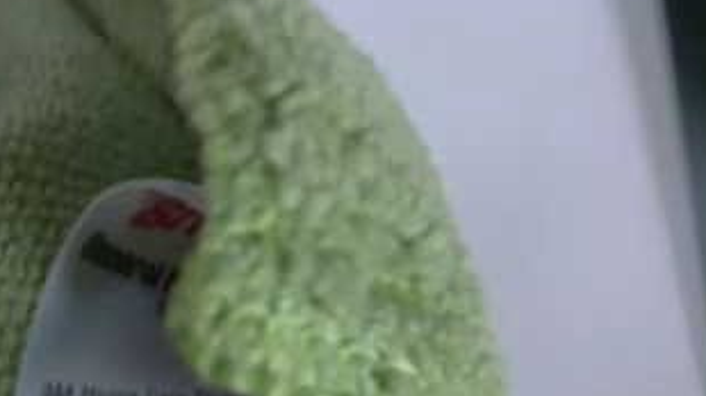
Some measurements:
Depth estimate for pixel <604, 10>, please.

304mm

For my depth test, please say which of pixel <611, 114> and pixel <647, 306> is the farther object.

pixel <647, 306>

How far is pixel <654, 183> away from pixel <547, 290>?

116mm

Which has more distance from the camera: pixel <547, 290> or pixel <392, 51>?

pixel <547, 290>

Which is nearest the camera out of pixel <620, 55> and pixel <654, 183>?

pixel <620, 55>

Next, the distance between pixel <392, 51> and pixel <620, 55>.

106mm

Pixel <611, 114> is how far from pixel <604, 10>?

72mm

